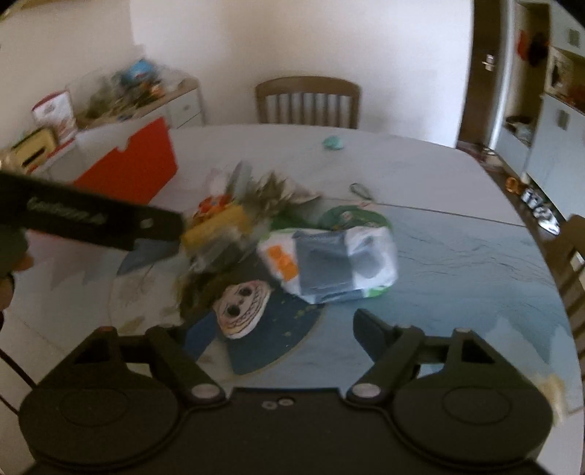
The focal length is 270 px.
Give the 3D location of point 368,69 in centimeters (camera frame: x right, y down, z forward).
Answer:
(34.8, -77.9, 95.5)

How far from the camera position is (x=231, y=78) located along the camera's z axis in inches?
42.17

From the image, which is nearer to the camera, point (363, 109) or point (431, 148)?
point (431, 148)

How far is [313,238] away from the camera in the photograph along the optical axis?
21.2 centimetres

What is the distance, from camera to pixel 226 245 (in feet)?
0.76

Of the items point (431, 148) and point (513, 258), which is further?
point (431, 148)

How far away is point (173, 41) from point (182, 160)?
3.338ft

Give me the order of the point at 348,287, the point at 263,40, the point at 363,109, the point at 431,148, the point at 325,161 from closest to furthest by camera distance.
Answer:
the point at 348,287, the point at 325,161, the point at 431,148, the point at 263,40, the point at 363,109

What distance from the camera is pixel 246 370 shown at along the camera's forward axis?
195 mm

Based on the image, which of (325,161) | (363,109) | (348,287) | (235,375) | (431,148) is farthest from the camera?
(363,109)

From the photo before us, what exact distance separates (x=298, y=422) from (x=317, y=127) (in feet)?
1.95

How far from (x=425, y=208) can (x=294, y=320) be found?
9.55 inches

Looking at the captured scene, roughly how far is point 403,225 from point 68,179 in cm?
63.5

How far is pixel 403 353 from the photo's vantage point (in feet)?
0.24

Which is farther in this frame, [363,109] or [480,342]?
[363,109]

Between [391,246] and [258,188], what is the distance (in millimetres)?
166

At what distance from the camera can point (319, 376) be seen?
18.9 centimetres

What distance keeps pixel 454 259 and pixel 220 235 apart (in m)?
0.25

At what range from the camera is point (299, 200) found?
296 millimetres

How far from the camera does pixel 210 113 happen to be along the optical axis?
1211mm

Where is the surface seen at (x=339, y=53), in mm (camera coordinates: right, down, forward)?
(220, -838, 925)

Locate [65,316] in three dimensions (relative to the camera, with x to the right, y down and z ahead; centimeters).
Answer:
(-25.6, 7.7, 22.8)

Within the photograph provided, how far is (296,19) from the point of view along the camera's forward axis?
33.06 inches
